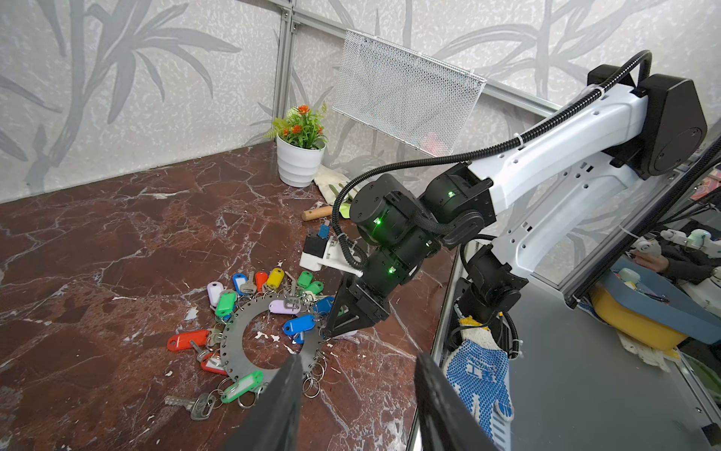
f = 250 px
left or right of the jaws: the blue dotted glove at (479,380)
right
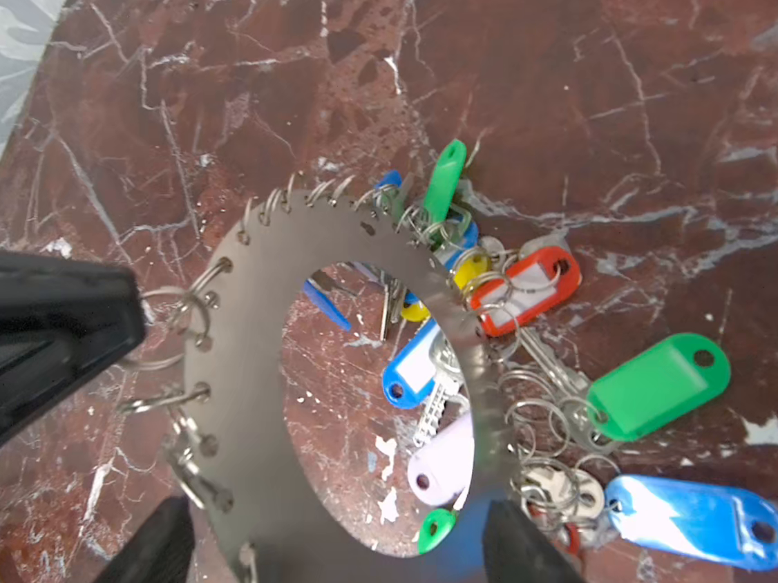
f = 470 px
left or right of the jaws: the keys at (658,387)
right
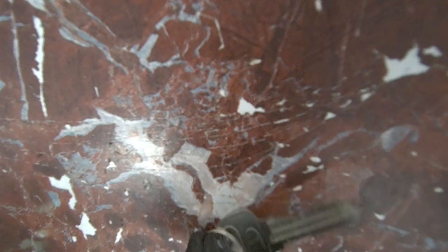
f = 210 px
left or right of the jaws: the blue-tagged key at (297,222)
right
